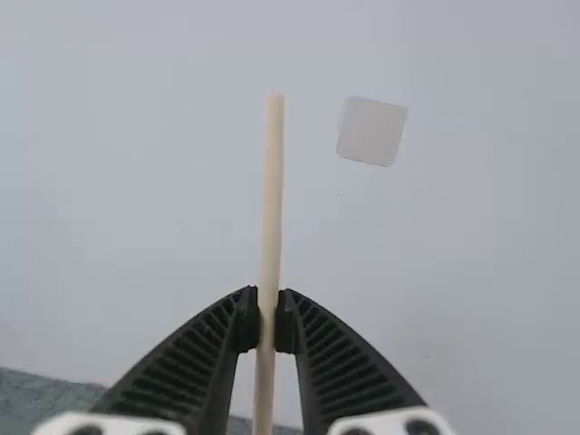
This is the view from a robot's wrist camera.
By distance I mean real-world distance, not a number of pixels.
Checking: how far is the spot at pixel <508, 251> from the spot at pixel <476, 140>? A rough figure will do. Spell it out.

One hundred twenty-three millimetres

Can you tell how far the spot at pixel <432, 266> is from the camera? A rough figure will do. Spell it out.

Four hundred forty-eight millimetres

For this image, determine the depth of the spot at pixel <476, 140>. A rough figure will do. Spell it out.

Four hundred seven millimetres

